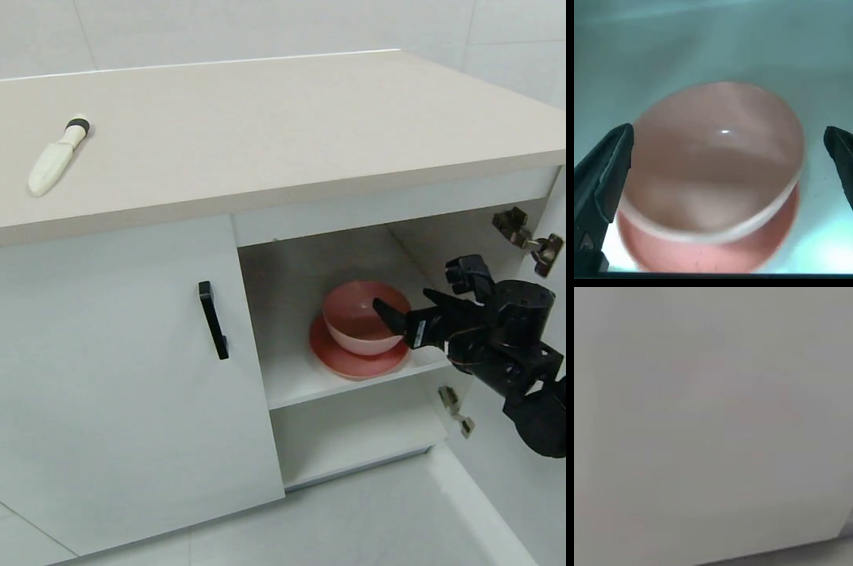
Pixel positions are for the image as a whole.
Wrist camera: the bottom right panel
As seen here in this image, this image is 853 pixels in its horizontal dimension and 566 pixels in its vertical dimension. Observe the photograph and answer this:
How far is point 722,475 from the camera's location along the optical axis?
530mm

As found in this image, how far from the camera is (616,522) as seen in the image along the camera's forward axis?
53.5 centimetres

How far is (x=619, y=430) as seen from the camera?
433mm

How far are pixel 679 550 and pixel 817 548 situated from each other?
27.7cm

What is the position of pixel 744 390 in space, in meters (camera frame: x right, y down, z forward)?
(0.022, -0.028, 0.445)

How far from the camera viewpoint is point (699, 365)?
0.406 metres

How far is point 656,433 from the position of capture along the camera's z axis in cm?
45.1

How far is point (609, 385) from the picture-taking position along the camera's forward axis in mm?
392

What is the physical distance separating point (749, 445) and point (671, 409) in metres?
0.104

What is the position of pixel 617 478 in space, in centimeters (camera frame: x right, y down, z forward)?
(-8.7, 4.7, 48.1)

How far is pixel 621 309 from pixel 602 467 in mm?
164

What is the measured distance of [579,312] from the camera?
0.337m

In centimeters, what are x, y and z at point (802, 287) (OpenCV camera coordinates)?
(5.8, -9.3, 38.3)

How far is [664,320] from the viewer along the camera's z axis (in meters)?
0.364

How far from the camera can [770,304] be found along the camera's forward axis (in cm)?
38.5

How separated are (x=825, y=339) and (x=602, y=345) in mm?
172
